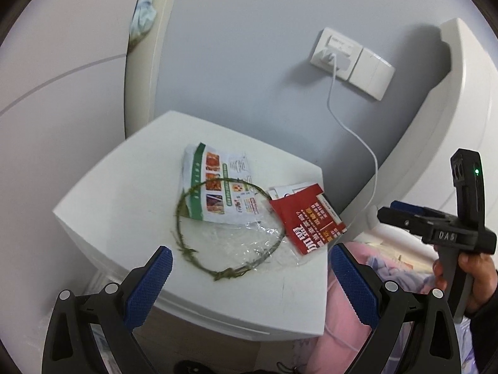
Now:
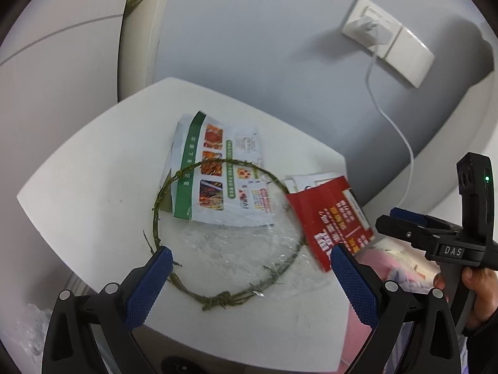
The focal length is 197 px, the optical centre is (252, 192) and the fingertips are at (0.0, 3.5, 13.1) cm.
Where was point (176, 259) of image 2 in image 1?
[194, 247]
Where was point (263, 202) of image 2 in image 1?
[252, 207]
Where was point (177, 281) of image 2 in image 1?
[196, 262]
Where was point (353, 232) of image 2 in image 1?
[326, 226]
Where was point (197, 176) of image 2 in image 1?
[203, 191]
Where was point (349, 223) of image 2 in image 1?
[322, 219]
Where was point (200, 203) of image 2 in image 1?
[207, 209]
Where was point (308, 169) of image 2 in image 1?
[287, 181]
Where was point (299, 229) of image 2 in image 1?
[281, 224]
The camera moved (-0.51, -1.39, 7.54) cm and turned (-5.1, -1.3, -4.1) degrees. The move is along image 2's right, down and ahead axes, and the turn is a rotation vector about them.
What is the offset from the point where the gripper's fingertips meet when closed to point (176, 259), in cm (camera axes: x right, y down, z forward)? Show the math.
Match in image 1: (194, 247)
Lens distortion: large, but it has little effect on this depth
Without the rotation = (194, 247) rotated by (5.1, 1.3, 4.1) degrees = (197, 224)
Disparity in y = 224 - 259 = -35 px
Pixels from centre = 224 - 192 = 32 px
Depth = (focal length × move down - pixels from centre × move ahead) / disparity = (197 × (-1.39) - 32 × 7.54) / (-35) = (-273.83 - 241.28) / (-35) = -515.11 / (-35) = 14.7 cm
Right of the camera ≈ -6.3 cm
Down from the camera ≈ 5.5 cm
From the fingertips = (right, down, depth) - fingertips = (-6.3, 5.5, 14.7) - (0.0, 3.5, 13.1) = (-6.3, 2.0, 1.6) cm
Between the fingers? no
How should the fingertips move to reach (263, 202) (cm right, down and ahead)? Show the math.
Match in image 1: (252, 207)
Lens distortion: too large to triangulate
Estimated depth ≈ 19.5 cm
Right of the camera = (x - centre x) × depth / focal length = (263 - 252) × 19.5 / 197 = 1.1 cm
Down from the camera = (y - centre y) × depth / focal length = (202 - 192) × 19.5 / 197 = 1.0 cm
From the fingertips = (right, down, depth) - fingertips = (1.1, 1.0, 19.5) - (0.0, 3.5, 13.1) = (1.1, -2.5, 6.4) cm
Between the fingers? no
